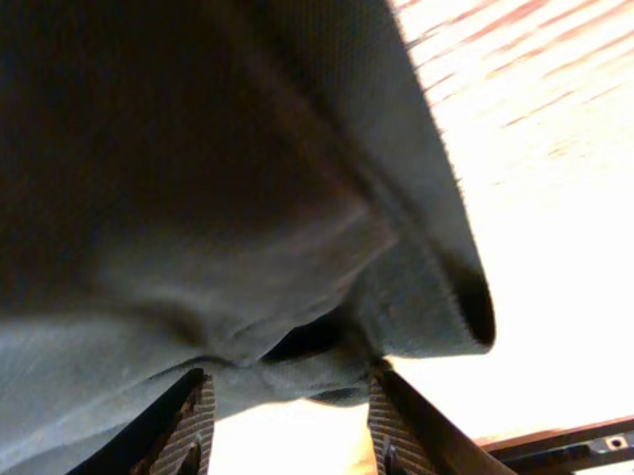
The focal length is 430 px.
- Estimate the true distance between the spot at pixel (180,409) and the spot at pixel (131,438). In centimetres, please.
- 1.1 centimetres
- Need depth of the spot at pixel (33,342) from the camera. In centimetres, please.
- 9.3 centimetres
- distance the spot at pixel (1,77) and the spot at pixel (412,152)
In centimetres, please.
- 6.5 centimetres
